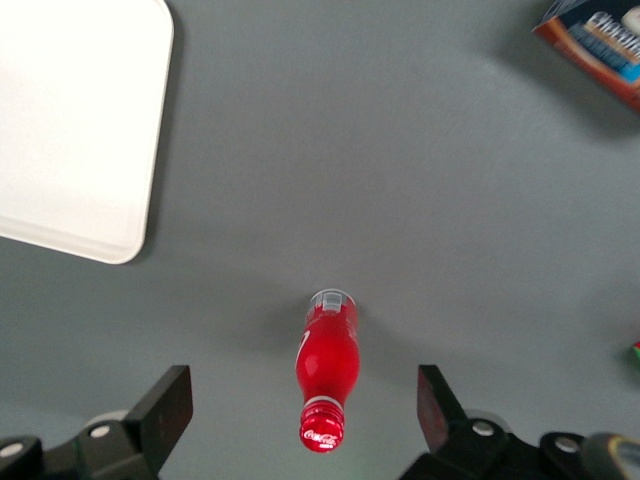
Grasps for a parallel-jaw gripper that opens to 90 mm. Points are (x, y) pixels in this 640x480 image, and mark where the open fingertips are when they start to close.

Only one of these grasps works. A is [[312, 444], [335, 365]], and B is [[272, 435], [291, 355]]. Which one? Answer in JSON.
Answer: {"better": "A", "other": "slips"}

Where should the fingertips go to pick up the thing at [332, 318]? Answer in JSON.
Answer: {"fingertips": [[280, 387], [367, 413]]}

